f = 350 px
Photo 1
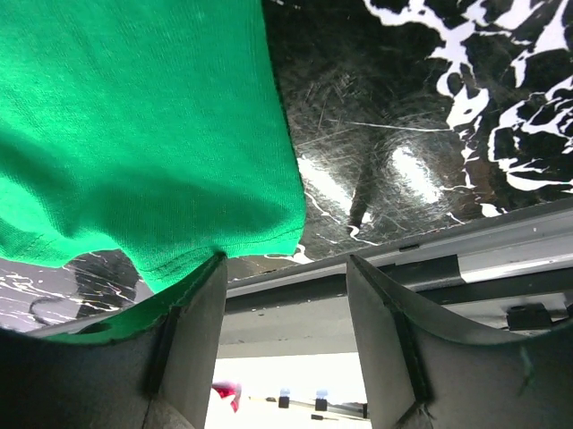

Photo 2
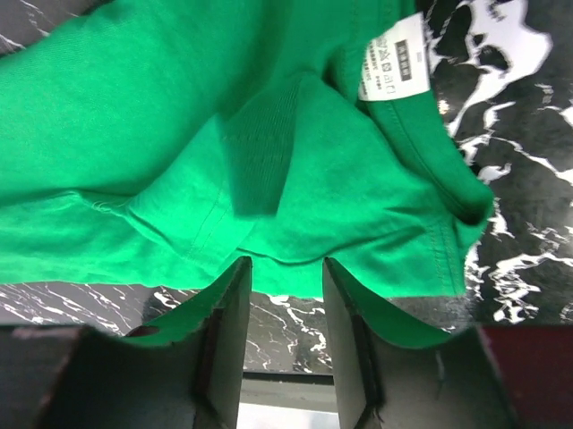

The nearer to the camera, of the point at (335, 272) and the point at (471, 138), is the point at (335, 272).
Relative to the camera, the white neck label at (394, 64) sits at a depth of 5.2 inches.
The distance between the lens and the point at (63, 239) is 10.2 inches.
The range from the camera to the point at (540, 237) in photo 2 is 7.7 inches.
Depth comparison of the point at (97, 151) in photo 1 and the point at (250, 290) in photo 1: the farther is the point at (250, 290) in photo 1.
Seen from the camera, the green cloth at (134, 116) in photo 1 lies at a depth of 3.9 inches.
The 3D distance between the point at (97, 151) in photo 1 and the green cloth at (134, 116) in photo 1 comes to 0.9 inches.
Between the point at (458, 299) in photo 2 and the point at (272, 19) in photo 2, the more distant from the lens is the point at (458, 299) in photo 2.
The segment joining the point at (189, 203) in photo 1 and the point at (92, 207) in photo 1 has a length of 1.4 inches.
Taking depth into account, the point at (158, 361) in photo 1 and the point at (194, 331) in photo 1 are 1.0 inches apart.
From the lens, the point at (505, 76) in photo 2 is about 5.4 inches away.
